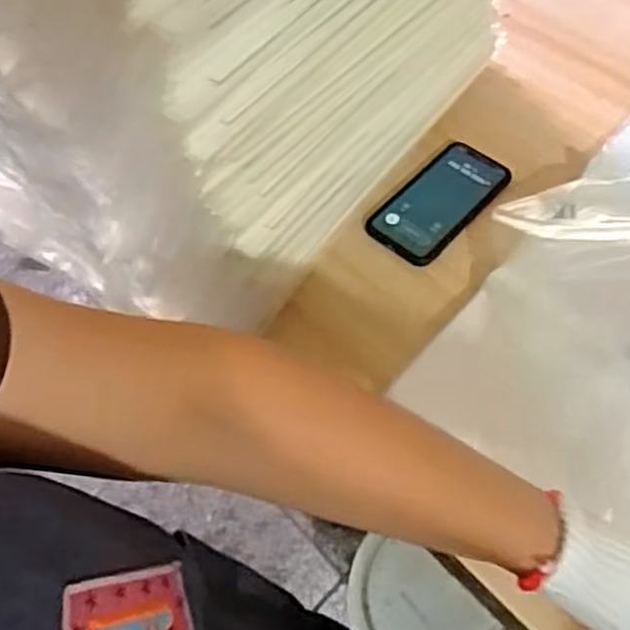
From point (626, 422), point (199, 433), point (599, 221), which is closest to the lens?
point (199, 433)

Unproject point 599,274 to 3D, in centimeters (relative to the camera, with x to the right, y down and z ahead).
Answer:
(23.9, -3.4, 60.8)

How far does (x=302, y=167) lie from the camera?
602mm

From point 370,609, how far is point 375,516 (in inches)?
31.44

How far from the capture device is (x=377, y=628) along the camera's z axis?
1.124m

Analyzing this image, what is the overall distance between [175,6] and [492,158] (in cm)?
43.9

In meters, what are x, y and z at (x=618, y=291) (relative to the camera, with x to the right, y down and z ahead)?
(0.250, -0.018, 0.597)

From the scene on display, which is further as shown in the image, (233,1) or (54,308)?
(233,1)

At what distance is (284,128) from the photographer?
1.792ft

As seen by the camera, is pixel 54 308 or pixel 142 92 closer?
pixel 54 308

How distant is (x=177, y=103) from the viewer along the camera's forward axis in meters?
0.447

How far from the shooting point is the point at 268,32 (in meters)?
0.456

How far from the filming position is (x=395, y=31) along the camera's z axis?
57.9 cm

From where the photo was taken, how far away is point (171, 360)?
0.398 m

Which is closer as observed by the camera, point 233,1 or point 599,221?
point 233,1

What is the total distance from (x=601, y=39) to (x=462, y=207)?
1.062 ft

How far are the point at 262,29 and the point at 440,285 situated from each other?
31.7cm

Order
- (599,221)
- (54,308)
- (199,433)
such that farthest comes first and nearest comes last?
(599,221), (199,433), (54,308)

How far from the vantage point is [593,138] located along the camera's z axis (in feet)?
2.505

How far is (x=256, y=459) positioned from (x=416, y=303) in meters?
0.314

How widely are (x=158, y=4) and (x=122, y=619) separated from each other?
28.5 centimetres

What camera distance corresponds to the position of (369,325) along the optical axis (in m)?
0.677

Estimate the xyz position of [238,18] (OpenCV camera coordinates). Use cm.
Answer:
(-4.5, -17.4, 43.4)
